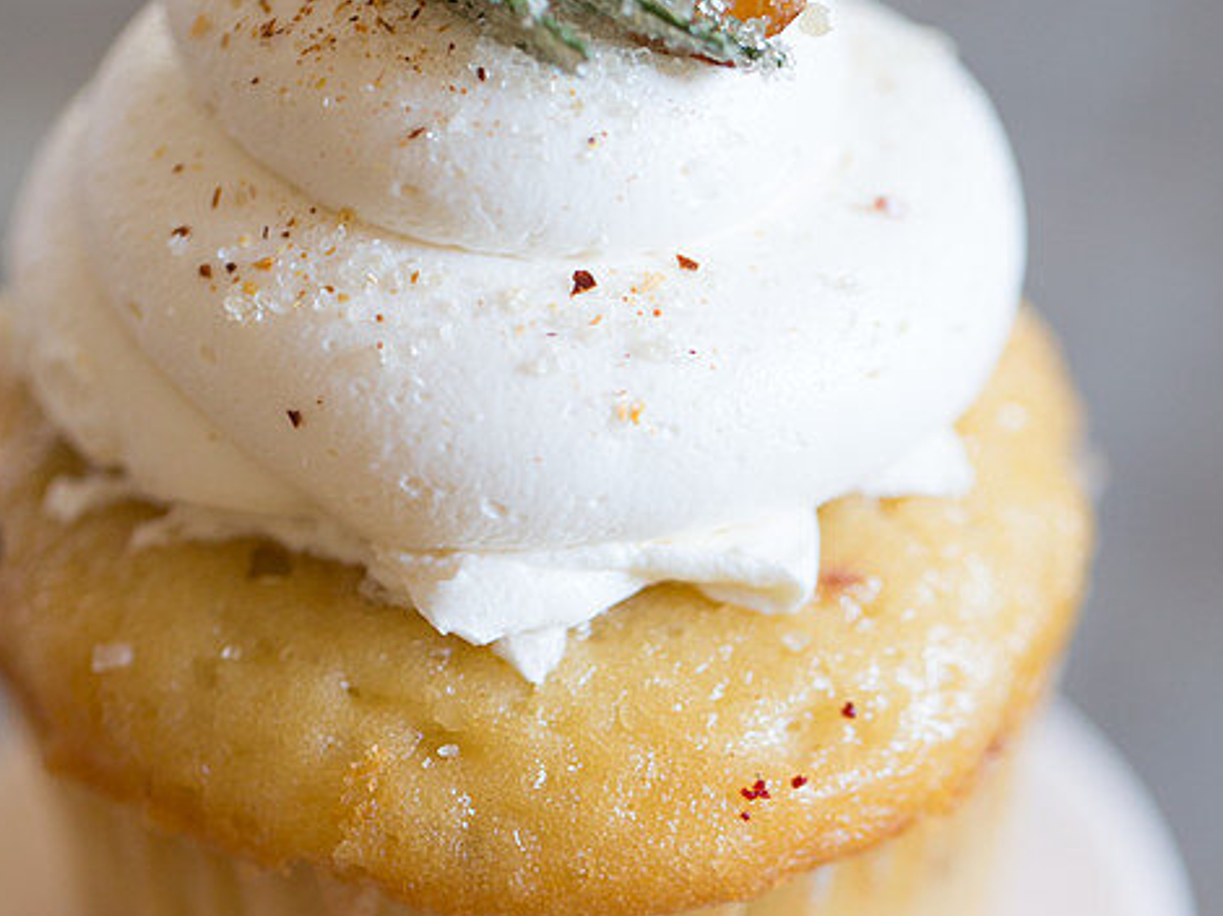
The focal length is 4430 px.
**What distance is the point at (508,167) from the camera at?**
249 millimetres

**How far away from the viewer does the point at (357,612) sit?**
259 millimetres

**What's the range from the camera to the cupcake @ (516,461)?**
247 millimetres

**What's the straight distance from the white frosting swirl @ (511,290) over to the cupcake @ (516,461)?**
11 millimetres

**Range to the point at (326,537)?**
258 millimetres

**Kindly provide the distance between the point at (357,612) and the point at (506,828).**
16 millimetres

